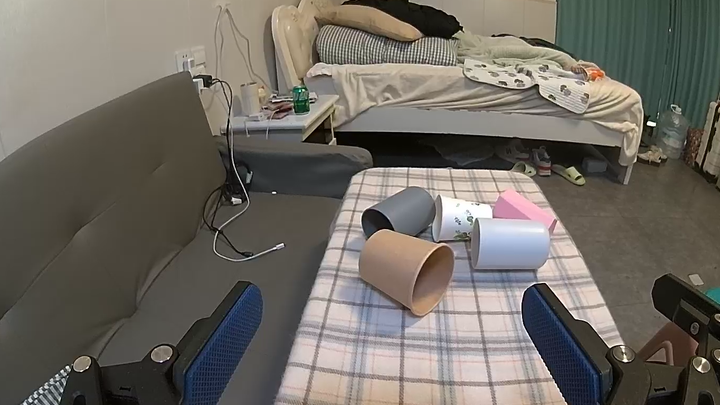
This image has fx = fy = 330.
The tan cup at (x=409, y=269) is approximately 7.4 cm in width.
